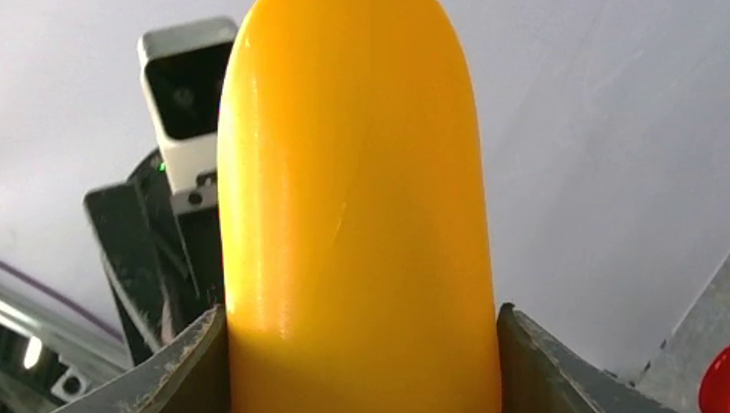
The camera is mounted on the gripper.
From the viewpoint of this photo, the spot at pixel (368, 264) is 11.7 centimetres away.
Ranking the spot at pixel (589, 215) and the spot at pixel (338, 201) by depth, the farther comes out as the spot at pixel (589, 215).
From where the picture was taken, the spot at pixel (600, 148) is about 68.5 centimetres away.
